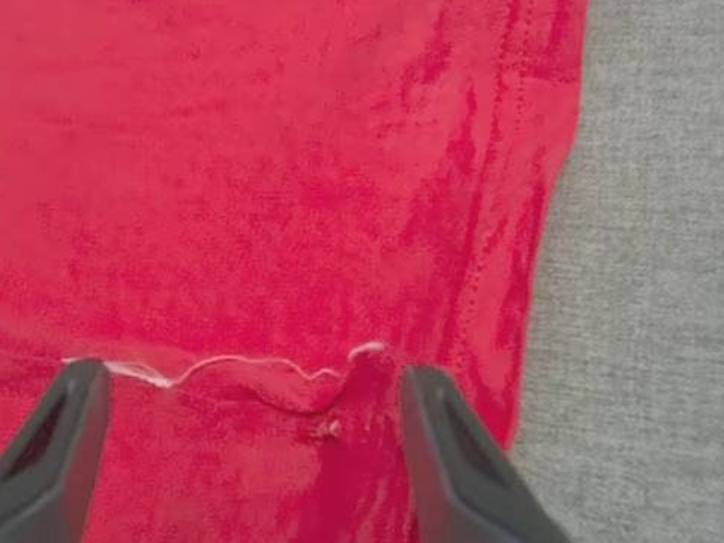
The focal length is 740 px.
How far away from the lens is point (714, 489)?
0.14 meters

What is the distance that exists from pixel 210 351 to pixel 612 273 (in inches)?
3.41

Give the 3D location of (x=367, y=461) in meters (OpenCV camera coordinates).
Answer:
(0.001, 0.037, 0.145)

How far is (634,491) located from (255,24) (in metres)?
0.15

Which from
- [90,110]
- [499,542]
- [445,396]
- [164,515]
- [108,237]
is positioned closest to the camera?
[499,542]

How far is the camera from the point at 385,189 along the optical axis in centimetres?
17.8

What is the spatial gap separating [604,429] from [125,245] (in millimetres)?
116

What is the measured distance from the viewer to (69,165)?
19.5 cm

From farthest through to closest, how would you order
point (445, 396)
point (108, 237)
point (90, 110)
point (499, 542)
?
1. point (90, 110)
2. point (108, 237)
3. point (445, 396)
4. point (499, 542)

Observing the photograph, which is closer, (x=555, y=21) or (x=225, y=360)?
(x=225, y=360)

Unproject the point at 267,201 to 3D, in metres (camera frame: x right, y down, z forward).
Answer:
(-0.024, -0.017, 0.181)

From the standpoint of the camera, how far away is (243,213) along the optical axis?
180mm

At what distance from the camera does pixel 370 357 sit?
0.512 feet

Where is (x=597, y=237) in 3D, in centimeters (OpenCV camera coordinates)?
(4.9, -0.7, 16.9)

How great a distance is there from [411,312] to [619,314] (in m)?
0.04

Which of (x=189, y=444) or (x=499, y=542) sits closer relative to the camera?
(x=499, y=542)

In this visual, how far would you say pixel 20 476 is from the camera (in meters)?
0.08

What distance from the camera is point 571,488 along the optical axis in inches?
5.68

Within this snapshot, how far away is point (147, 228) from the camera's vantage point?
0.18 meters

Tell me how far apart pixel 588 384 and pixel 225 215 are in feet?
0.29

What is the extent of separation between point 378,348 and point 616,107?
0.271 feet

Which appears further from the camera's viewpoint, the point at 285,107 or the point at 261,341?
the point at 285,107

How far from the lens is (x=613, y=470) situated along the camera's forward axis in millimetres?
145
